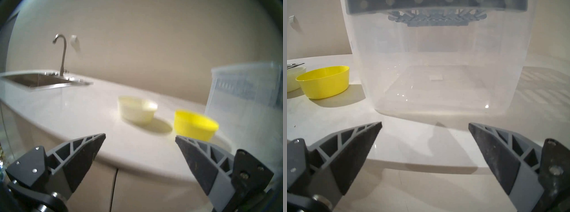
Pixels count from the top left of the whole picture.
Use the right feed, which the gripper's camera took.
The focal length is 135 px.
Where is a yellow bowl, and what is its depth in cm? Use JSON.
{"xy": [324, 82], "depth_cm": 24.0}
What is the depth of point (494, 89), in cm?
18.3
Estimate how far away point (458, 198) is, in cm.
9.8
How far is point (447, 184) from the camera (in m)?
0.110
